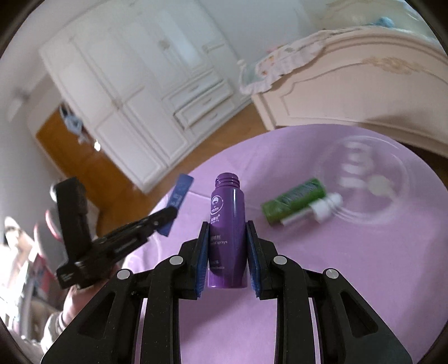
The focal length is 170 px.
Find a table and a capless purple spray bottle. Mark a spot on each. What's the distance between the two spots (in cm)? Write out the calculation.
Table: pixel (364, 266), depth ≈ 11.8 cm
Capless purple spray bottle: pixel (227, 224), depth ≈ 10.8 cm
Offset in the image plane ≈ 14.9 cm
Depth offset = 11.8 - 10.8 = 1.0 cm
Straight-line distance = sqrt(offset in the image plane^2 + depth offset^2) = sqrt(14.9^2 + 1.0^2) = 14.9 cm
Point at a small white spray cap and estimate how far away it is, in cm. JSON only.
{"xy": [326, 207], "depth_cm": 18.5}
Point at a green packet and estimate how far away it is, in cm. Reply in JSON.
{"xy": [294, 200], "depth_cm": 20.3}
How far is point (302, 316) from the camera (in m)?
0.043
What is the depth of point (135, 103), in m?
1.593
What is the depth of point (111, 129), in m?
1.534
